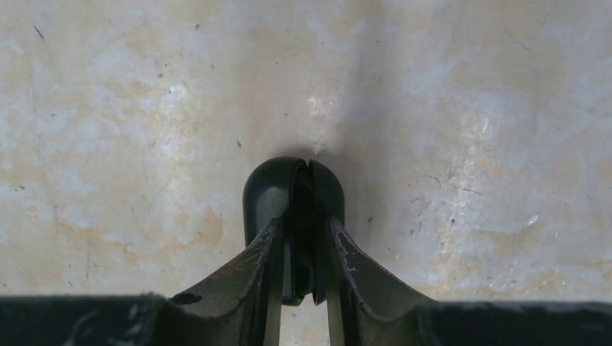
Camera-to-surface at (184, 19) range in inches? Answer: I'd say 6.5 inches.
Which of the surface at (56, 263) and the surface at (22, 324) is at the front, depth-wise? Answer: Pretty sure it's the surface at (22, 324).
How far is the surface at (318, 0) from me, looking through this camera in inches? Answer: Somewhere near 6.0 inches.
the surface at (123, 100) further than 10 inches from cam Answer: no
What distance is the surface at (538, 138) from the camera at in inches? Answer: Around 5.8 inches.
